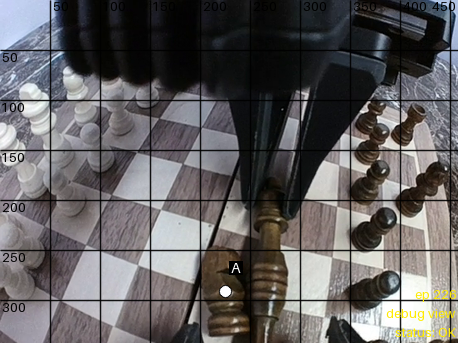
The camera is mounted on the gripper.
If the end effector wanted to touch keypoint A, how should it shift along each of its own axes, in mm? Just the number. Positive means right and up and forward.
(-15, 8, 16)
